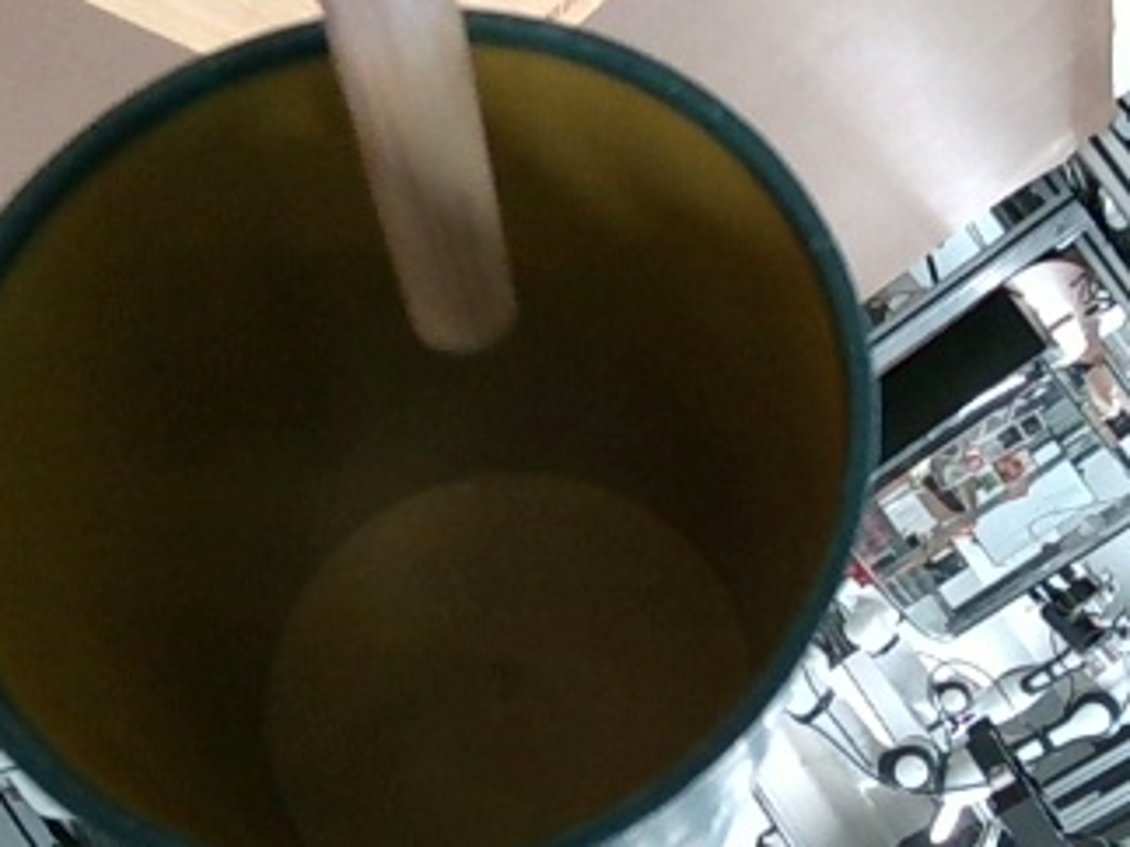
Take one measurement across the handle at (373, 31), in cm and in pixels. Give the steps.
Actual size ≈ 1.1 cm
Edge pixels: (329, 43), (457, 9)
Size in pixels = √((457 - 329)² + (43 - 9)²) = 132 px
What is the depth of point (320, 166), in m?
0.136
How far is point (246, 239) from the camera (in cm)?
14.1
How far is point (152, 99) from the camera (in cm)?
12.0
